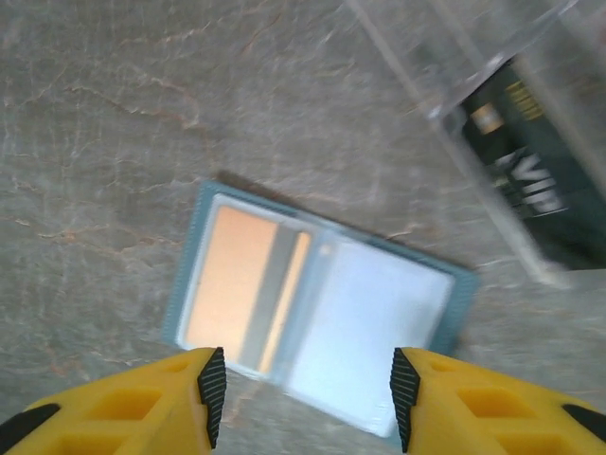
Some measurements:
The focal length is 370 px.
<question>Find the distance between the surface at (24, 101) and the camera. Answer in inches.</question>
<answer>10.1 inches.</answer>
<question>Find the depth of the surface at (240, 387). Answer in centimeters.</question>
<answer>22.9 centimeters.</answer>
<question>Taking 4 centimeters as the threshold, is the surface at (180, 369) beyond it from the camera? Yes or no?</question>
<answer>Yes.</answer>
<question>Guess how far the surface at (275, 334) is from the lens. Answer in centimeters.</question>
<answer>20.7 centimeters.</answer>
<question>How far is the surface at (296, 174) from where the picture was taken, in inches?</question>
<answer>8.2 inches.</answer>
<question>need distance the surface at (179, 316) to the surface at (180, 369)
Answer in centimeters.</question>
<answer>15.4 centimeters.</answer>
